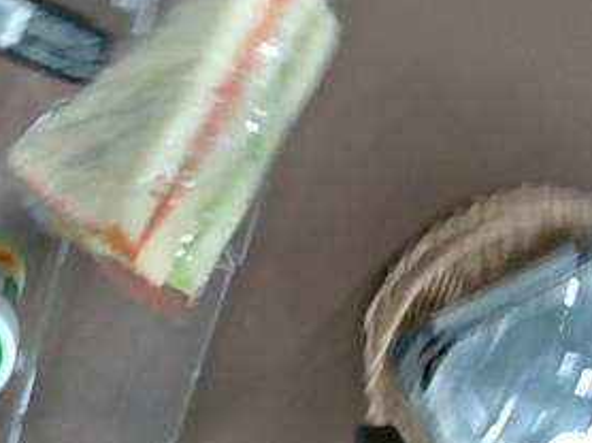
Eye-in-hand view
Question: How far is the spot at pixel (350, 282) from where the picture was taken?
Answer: Approximately 0.571 m.

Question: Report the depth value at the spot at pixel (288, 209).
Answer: The camera is 0.541 m from the spot at pixel (288, 209).

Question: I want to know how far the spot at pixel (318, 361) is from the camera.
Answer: 0.588 m, roughly.

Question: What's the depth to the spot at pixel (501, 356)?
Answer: Estimated at 0.546 m.

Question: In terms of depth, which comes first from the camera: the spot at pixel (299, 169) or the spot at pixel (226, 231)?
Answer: The spot at pixel (226, 231) is closer to the camera.

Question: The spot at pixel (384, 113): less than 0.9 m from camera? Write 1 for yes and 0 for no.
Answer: 1

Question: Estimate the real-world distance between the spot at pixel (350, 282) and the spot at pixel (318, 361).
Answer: Straight line: 0.062 m.

